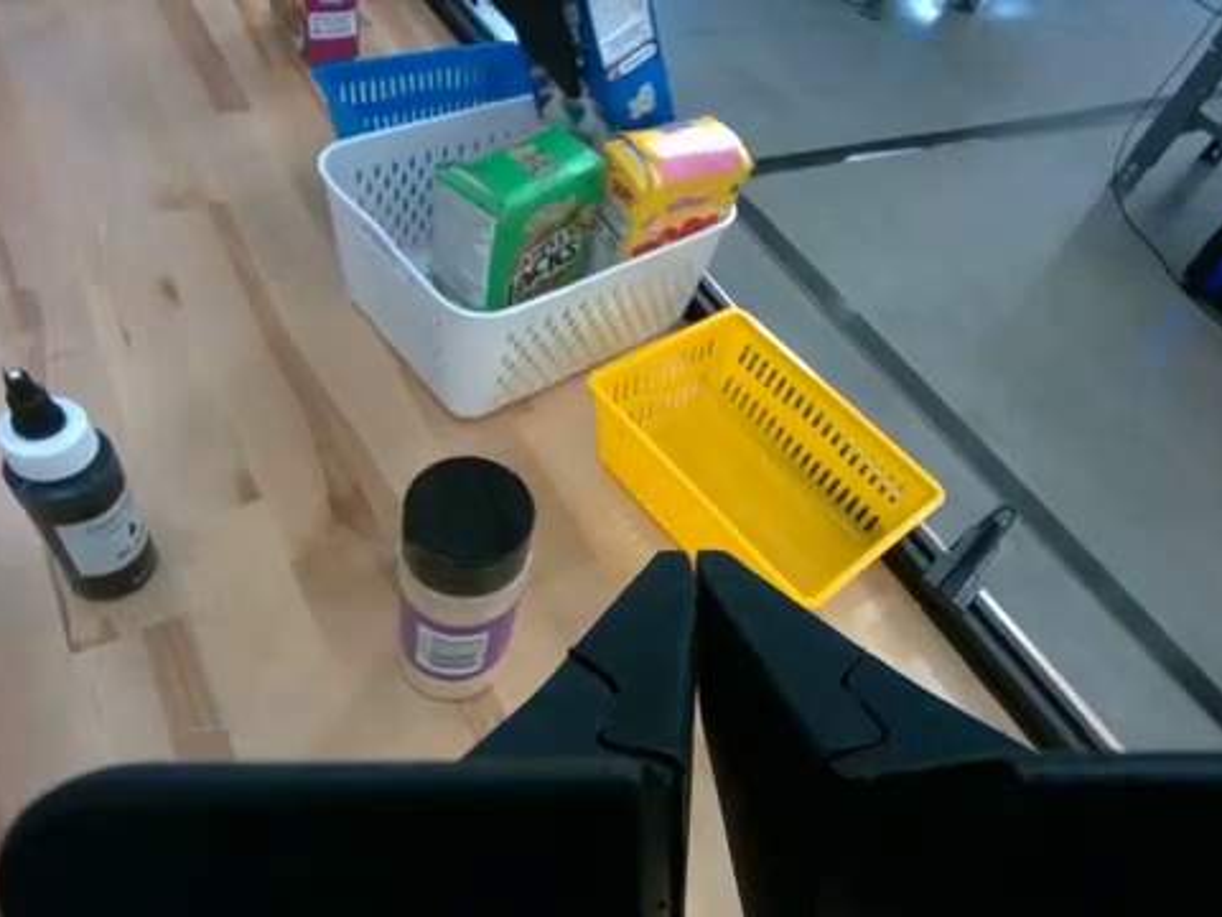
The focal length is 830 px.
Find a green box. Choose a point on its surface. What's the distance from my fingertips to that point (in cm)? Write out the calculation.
Where the fingertips would meet: pixel (709, 601), depth ~ 10.9 cm
Green box: pixel (515, 217), depth ~ 38.5 cm
Forward = object depth - fingertip depth = 38.5 - 10.9 = 27.6 cm
Right of the fingertips ~ -6.3 cm
Down from the fingertips ~ -13.1 cm
Total distance = sqrt(forward**2 + right**2 + down**2) = sqrt(27.6**2 + (-6.3)**2 + (-13.1)**2) = 31.2 cm
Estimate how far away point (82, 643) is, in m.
0.330
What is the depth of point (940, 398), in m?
1.783
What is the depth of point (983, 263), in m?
2.144
